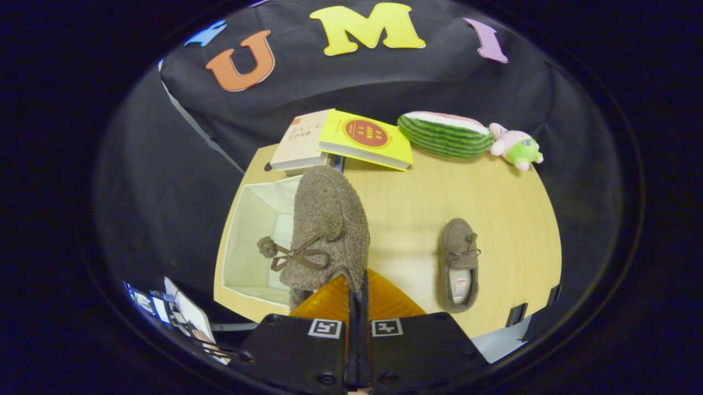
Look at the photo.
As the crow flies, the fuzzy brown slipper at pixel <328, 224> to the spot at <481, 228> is 40 centimeters.
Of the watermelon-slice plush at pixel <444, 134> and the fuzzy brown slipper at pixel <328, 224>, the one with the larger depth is the watermelon-slice plush.
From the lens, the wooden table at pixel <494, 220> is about 35 centimeters away.
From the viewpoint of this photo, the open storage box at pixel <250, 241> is 36 centimeters away.
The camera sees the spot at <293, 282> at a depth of 12 centimeters.
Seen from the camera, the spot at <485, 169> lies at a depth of 45 centimeters.
